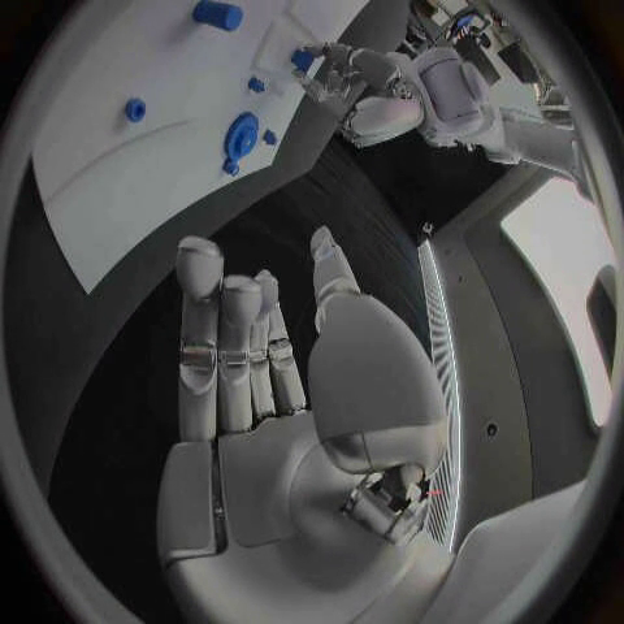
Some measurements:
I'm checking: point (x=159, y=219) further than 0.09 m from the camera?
yes
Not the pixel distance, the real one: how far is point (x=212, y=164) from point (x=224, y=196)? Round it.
0.11 m
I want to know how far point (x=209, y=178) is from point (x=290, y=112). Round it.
0.20 m
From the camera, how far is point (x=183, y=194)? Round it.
0.18 m
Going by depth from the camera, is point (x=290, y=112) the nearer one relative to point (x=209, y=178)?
no
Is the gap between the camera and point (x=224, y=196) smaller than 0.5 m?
yes
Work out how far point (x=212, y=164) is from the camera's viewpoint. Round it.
0.19 m
